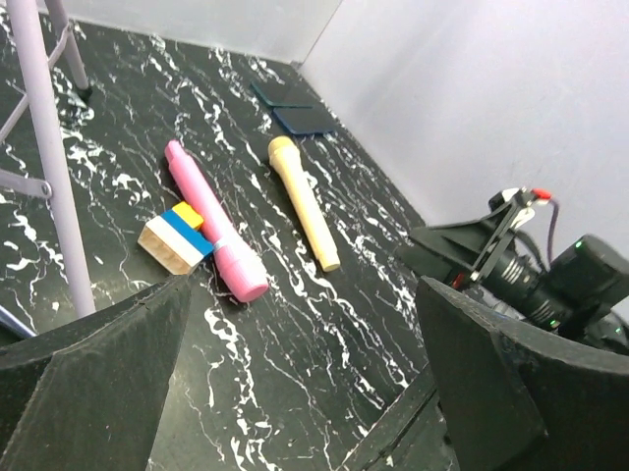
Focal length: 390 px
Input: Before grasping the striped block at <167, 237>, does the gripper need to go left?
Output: yep
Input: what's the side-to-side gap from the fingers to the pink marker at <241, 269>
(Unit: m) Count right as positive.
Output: -0.07
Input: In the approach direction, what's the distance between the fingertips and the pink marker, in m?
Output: 0.15
